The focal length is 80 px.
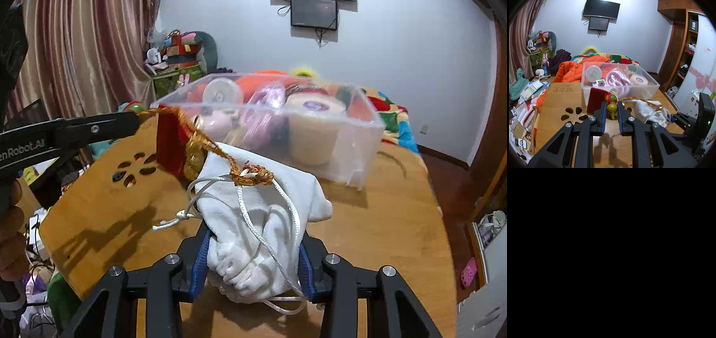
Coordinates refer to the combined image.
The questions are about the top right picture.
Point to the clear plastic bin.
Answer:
(650, 89)

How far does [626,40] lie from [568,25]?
1.402 m

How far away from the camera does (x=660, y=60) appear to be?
2.239m

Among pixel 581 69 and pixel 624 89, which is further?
pixel 581 69

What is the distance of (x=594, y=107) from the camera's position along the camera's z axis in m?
0.197

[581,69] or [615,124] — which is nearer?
[615,124]

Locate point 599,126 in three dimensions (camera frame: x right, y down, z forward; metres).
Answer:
(-0.013, 0.042, 0.068)

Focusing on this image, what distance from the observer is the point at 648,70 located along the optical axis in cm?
238.5

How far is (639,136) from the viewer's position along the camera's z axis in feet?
0.164

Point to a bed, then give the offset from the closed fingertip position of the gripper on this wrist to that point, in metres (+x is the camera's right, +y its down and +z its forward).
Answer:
[616,58], offset (0.049, -0.370, 0.884)

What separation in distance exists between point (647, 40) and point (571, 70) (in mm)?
2097

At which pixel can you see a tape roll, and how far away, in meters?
(639, 80), 0.270 meters

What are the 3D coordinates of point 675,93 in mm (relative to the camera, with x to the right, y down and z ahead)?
(1272, 206, 1231)

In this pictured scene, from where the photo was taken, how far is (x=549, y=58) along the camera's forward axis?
95.7 centimetres

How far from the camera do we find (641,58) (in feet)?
6.793

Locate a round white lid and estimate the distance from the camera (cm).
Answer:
(593, 73), 29.3 cm

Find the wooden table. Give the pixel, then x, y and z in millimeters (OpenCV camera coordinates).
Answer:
[560,101], at (-168, 57, 214)

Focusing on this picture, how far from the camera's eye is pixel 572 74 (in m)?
0.360

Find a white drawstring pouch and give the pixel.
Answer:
(649, 110)

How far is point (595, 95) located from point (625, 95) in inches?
3.77

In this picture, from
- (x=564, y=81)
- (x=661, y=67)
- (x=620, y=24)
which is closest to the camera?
(x=564, y=81)

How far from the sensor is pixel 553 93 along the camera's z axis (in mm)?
230

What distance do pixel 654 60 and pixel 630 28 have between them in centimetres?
128.7
